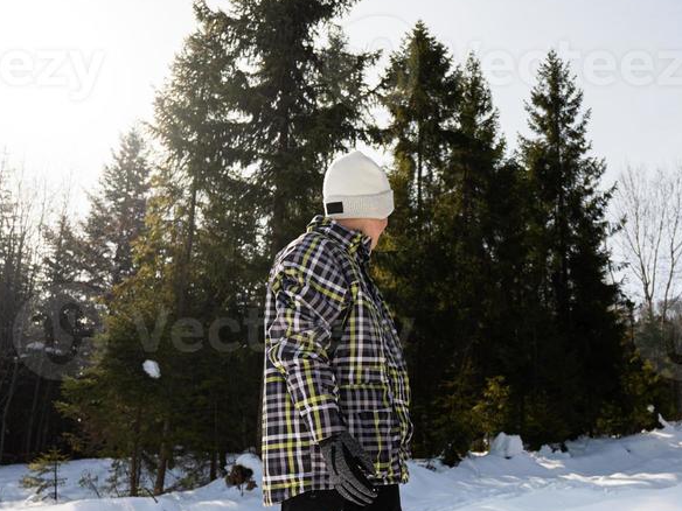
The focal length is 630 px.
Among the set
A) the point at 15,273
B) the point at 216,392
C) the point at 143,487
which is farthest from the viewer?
the point at 15,273

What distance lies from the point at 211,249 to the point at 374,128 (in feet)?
12.0

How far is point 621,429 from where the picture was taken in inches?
651

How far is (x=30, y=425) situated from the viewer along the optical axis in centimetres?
2699

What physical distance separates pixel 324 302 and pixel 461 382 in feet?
32.9

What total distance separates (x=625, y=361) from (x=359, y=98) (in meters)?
10.1

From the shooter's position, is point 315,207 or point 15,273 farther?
point 15,273

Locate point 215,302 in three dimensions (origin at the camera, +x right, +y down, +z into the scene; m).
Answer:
(-2.02, 0.88, 11.40)

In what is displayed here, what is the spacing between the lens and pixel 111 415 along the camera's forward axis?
11.1 m

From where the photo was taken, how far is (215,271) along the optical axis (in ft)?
36.7

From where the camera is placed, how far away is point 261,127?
469 inches

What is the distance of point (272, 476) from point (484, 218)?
39.6 feet

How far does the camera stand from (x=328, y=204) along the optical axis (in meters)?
2.46

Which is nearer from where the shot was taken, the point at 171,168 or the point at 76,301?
the point at 171,168

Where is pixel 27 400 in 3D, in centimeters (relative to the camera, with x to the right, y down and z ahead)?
(-1258, 625, 2821)

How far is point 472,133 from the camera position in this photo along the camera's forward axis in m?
13.9

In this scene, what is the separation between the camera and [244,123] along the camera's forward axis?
11916 mm

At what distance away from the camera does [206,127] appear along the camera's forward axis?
38.7 feet

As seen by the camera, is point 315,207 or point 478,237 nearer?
point 315,207

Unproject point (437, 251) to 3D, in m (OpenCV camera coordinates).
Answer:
(2.01, -0.05, 12.72)

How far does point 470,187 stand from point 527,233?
2.00m

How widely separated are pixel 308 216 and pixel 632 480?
21.5 feet

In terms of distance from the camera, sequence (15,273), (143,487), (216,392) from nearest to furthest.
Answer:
1. (216,392)
2. (143,487)
3. (15,273)
